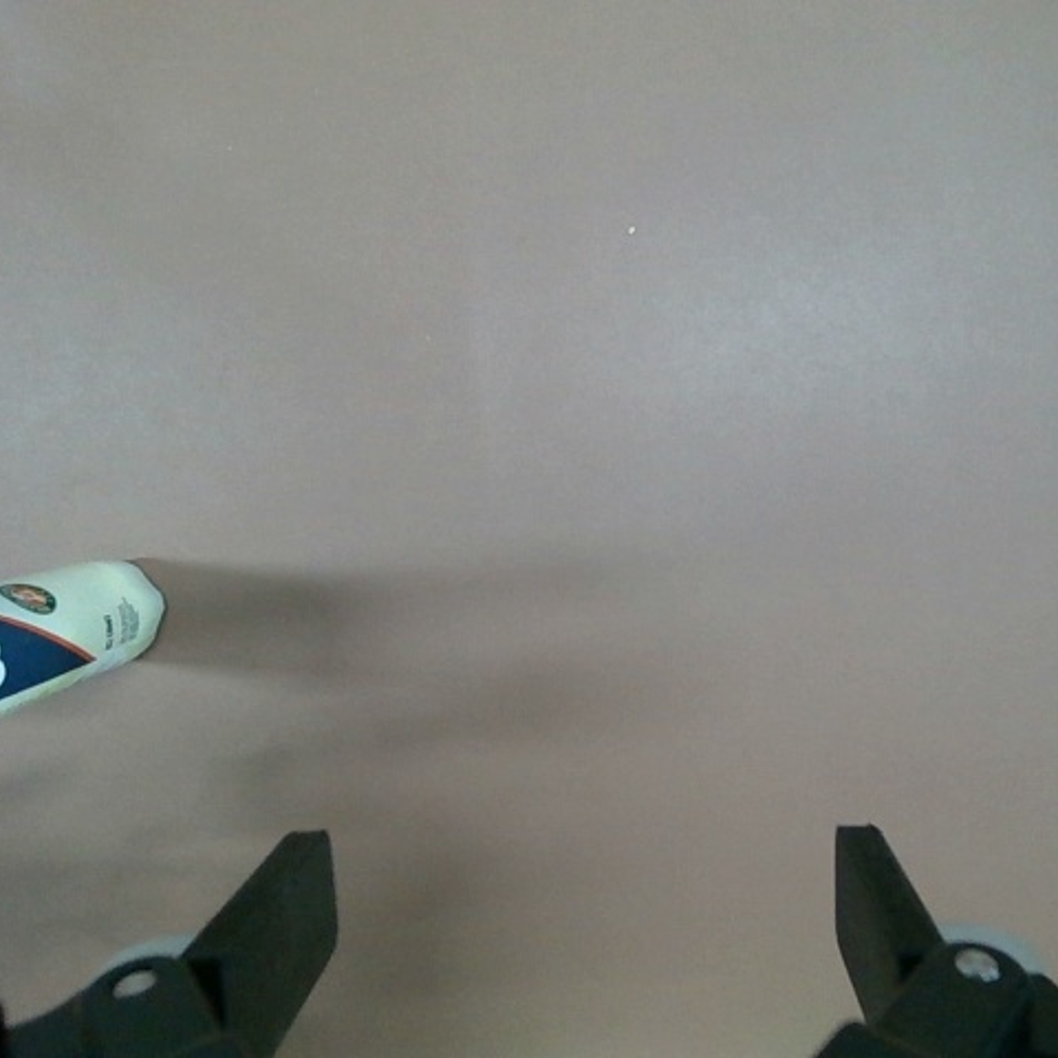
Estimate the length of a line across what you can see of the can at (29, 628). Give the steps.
Physical span ≈ 6.6 cm
Edge pixels: (9, 583), (56, 690)
Span in the image = √((56 - 9)² + (690 - 583)²) = 117 px
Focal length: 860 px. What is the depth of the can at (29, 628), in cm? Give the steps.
Distance = focal length × physical span / span in the image = 860 × 6.6 / 117 = 48.5 cm
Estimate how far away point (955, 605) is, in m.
0.595
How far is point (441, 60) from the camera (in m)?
0.555
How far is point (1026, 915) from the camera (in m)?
0.621
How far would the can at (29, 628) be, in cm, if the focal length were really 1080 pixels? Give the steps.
Distance = focal length × physical span / span in the image = 1080 × 6.6 / 117 = 60.9 cm
